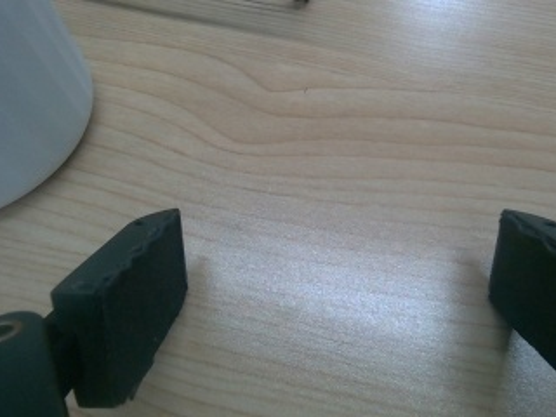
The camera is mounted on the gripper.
distance camera to the spot at x=9, y=56: 9.5 cm
distance from camera to the spot at x=330, y=108: 13.1 cm
real distance the spot at x=103, y=46 to the spot at x=330, y=108: 9.4 cm
nearest to cam (the spot at x=103, y=46|the spot at x=291, y=207): the spot at x=291, y=207
range to the spot at x=179, y=134: 12.9 cm
